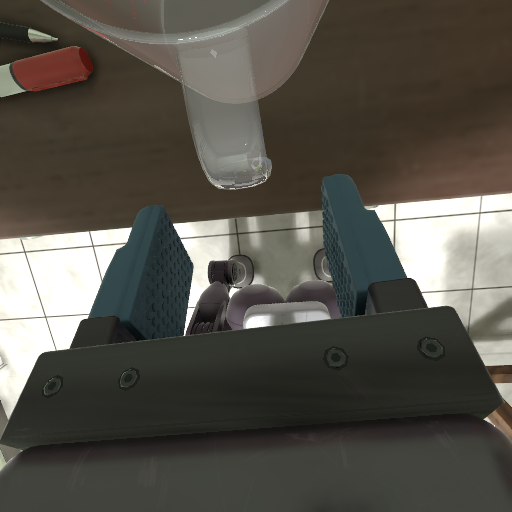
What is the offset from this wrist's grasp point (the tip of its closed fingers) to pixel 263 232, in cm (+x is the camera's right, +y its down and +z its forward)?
(3.2, -7.9, 108.3)

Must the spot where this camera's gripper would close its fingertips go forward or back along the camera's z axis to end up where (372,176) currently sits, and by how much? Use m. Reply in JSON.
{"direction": "forward", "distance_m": 0.096}

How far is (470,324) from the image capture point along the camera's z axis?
4.156ft

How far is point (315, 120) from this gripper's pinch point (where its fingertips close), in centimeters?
12.9

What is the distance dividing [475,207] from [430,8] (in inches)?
45.97

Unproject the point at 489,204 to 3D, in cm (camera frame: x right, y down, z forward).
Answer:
(84.9, -18.7, 113.0)

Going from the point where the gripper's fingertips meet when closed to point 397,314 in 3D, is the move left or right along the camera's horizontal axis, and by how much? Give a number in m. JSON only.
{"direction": "right", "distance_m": 0.032}

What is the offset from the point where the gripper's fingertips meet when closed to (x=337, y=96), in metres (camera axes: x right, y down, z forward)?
(0.059, -0.097, 0.083)

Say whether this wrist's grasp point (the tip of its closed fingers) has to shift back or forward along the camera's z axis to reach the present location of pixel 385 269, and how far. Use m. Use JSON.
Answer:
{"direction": "back", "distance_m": 0.051}

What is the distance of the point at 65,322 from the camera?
138.8cm

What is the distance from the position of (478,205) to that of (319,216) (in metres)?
0.57

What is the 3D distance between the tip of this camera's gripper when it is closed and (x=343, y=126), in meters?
0.13

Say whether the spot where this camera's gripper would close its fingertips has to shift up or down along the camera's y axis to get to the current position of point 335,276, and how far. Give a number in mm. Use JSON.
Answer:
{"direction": "down", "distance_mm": 20}

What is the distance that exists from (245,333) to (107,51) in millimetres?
238

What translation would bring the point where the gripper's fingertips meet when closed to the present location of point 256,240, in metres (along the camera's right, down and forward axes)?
(0.005, -0.049, 1.094)

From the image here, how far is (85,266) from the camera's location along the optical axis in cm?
130.4

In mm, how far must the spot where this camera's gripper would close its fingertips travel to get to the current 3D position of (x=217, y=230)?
1106

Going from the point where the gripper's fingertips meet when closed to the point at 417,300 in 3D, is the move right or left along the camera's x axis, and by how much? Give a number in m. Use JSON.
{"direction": "right", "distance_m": 0.040}

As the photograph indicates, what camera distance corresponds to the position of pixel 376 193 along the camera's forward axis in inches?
9.06

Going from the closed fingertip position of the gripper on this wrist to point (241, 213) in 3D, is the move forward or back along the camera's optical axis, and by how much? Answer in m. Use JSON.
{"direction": "forward", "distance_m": 0.110}
